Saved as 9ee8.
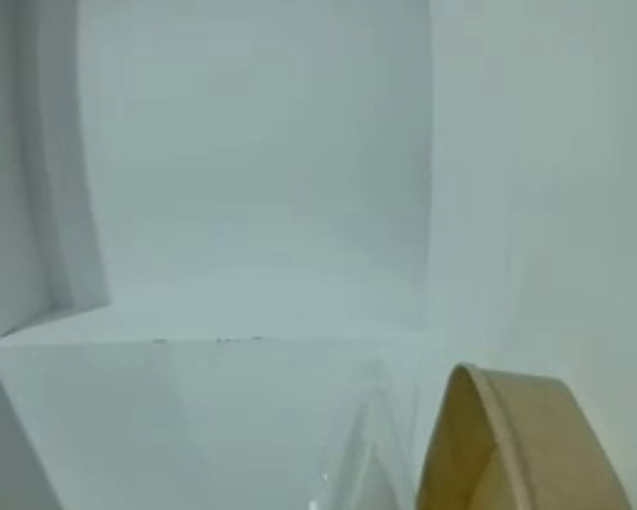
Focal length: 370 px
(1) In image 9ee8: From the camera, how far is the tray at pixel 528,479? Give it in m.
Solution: 0.087 meters.
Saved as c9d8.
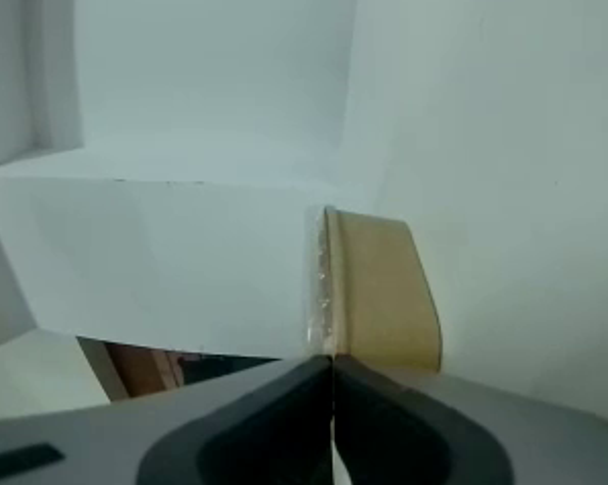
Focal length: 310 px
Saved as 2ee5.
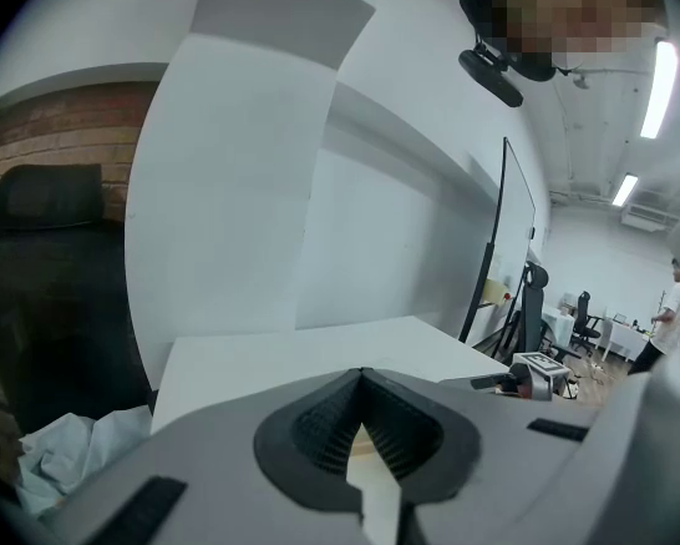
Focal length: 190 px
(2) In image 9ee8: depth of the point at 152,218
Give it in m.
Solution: 0.635 meters.
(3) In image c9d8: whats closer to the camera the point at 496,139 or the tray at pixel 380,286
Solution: The point at 496,139.
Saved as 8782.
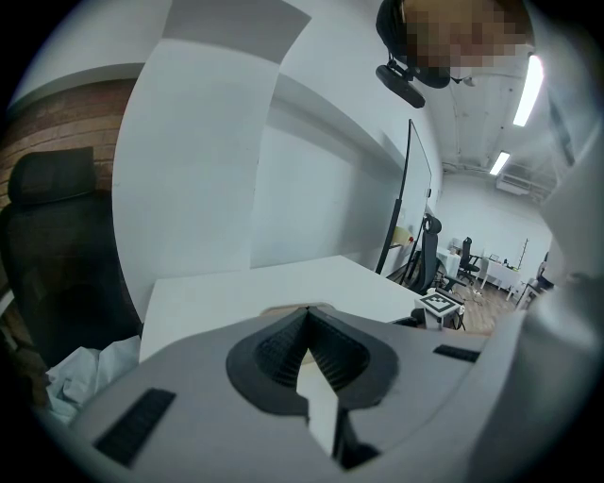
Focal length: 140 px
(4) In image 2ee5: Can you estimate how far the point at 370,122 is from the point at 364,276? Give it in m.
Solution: 0.604 meters.
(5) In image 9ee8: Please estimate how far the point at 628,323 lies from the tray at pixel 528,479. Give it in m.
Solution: 0.064 meters.
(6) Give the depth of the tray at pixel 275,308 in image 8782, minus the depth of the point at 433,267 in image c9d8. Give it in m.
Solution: 0.126 meters.
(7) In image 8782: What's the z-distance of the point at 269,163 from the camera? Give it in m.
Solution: 0.566 meters.
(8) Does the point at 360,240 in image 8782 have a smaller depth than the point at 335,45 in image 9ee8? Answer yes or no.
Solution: No.
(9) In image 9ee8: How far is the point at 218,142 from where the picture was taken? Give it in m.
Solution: 0.606 meters.
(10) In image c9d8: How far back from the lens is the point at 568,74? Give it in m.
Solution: 0.054 meters.
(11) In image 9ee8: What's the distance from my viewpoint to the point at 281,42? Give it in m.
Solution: 0.575 meters.
